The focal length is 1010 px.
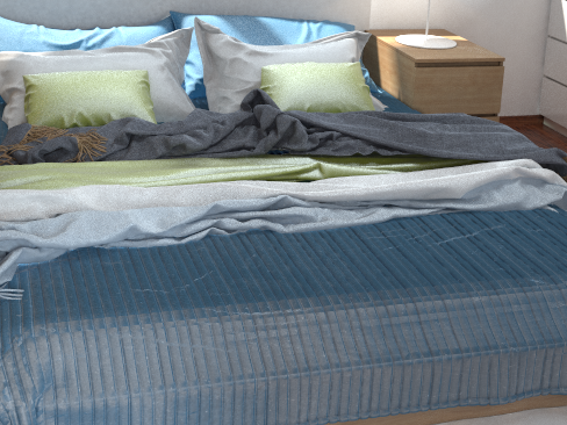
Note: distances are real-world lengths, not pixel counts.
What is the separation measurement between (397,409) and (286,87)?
1.67 m

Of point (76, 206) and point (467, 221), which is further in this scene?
point (467, 221)

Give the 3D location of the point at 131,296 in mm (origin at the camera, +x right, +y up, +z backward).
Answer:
(-373, -201, -2583)

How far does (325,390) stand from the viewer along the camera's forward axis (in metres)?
2.51

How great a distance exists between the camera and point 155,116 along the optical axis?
3909 mm

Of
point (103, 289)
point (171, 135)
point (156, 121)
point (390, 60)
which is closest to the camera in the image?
point (103, 289)

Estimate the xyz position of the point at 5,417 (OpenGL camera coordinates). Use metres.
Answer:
(-0.59, -0.43, -2.29)

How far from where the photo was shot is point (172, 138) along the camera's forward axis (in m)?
3.33

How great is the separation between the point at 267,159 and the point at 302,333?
0.95 metres

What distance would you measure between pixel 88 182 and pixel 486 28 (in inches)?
105

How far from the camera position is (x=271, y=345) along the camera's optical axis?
8.23 ft

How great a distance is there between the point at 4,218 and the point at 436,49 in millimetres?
2300

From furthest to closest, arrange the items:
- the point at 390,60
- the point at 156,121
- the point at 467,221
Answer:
1. the point at 390,60
2. the point at 156,121
3. the point at 467,221

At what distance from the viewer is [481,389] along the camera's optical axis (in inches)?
104

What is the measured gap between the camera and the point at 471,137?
349 centimetres

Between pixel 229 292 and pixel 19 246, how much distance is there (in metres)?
0.56

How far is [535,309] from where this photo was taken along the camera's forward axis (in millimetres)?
2733

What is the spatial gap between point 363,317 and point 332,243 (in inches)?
15.3

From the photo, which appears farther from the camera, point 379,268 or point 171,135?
point 171,135

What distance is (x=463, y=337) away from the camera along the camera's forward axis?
8.65 feet

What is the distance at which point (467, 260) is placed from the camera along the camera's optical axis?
9.49 feet

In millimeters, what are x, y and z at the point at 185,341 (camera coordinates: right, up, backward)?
(-228, -294, -2464)

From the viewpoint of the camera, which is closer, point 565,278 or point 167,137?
point 565,278
